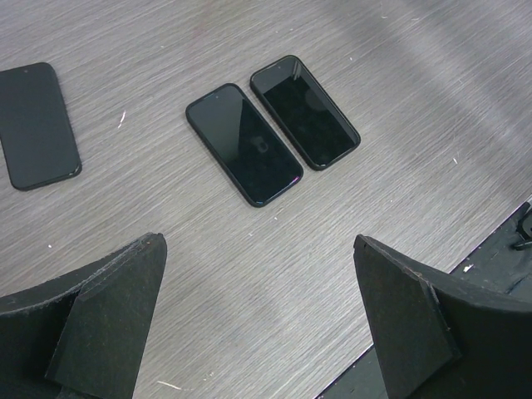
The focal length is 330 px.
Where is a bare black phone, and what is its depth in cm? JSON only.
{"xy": [320, 132], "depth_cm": 39.7}
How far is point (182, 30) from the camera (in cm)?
42.1
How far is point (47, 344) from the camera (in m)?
0.067
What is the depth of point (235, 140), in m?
0.379
